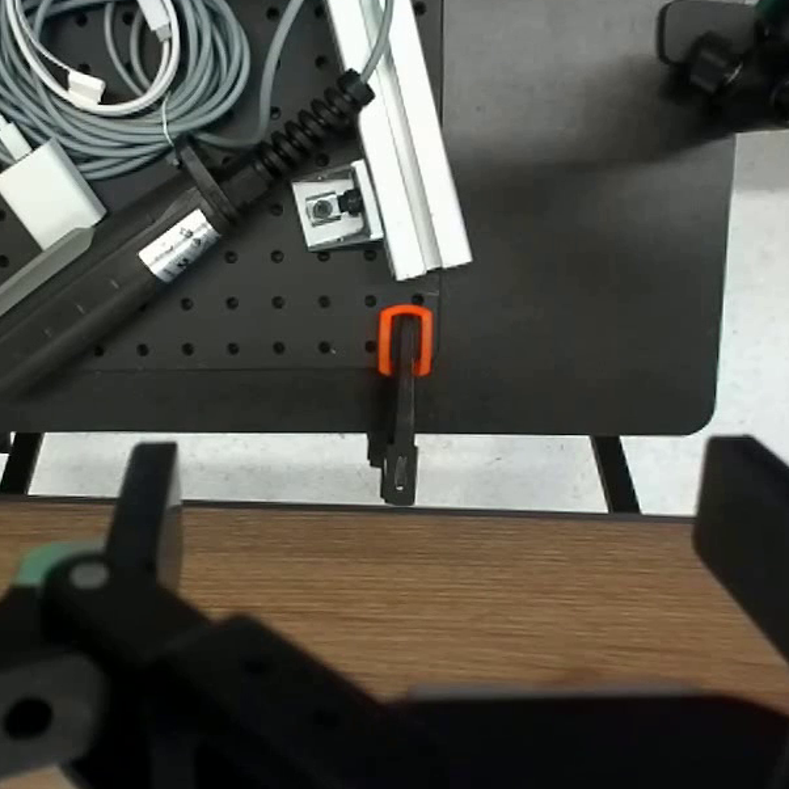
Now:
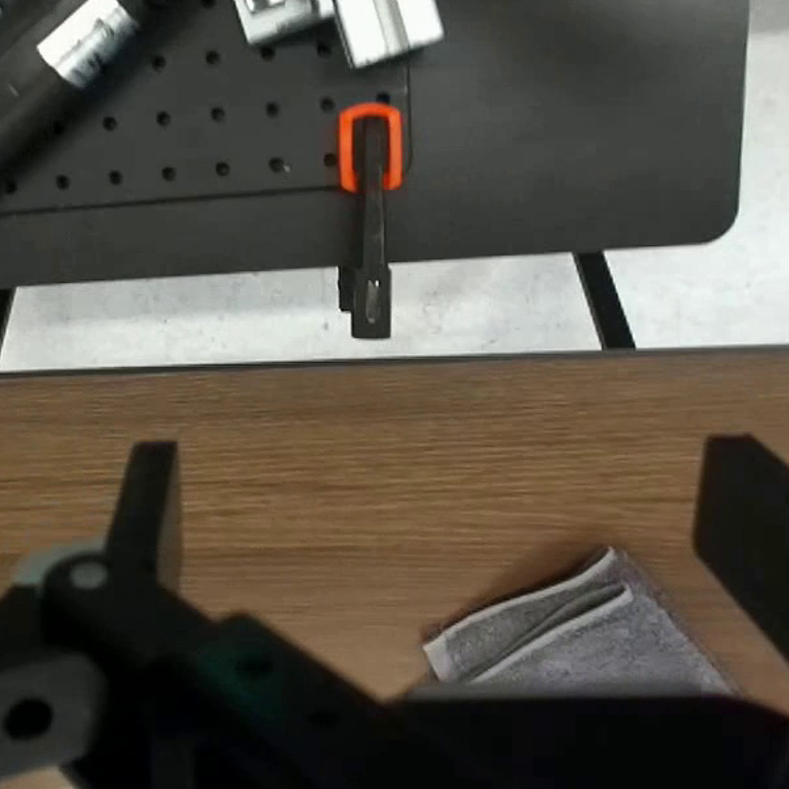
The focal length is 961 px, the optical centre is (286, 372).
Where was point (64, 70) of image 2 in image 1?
[157, 269]
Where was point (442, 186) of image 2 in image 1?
[464, 374]
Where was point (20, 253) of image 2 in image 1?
[100, 405]
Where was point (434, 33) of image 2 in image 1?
[464, 259]
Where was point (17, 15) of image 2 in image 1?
[123, 222]
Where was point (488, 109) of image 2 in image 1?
[506, 311]
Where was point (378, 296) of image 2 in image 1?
[405, 467]
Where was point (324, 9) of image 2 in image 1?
[374, 233]
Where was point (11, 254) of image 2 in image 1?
[92, 405]
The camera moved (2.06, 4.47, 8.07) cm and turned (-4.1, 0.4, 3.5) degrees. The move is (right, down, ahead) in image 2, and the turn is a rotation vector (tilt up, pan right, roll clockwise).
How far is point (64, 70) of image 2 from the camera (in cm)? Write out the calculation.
In image 1: (157, 269)
Lens distortion: small
With the camera's turn undone = (157, 269) rotated by (4.1, -0.4, -3.5) degrees = (141, 207)
Disparity in y = 207 − 70 = 137 px
Pixels from centre = 207 − 372 = -165 px
Depth = (focal length × move down − pixels from centre × move ahead) / disparity = (961 × 4.47 − (-165) × 8.07) / 137 = (4295.67 − (-1331.55)) / 137 = 5627.22 / 137 = 41.1 cm
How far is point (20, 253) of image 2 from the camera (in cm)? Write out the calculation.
In image 1: (100, 405)
Lens distortion: small
With the camera's turn undone = (100, 405) rotated by (4.1, -0.4, -3.5) degrees = (93, 348)
Disparity in y = 348 − 253 = 95 px
Pixels from centre = 348 − 372 = -24 px
Depth = (focal length × move down − pixels from centre × move ahead) / disparity = (961 × 4.47 − (-24) × 8.07) / 95 = (4295.67 − (-193.68)) / 95 = 4489.35 / 95 = 47.3 cm
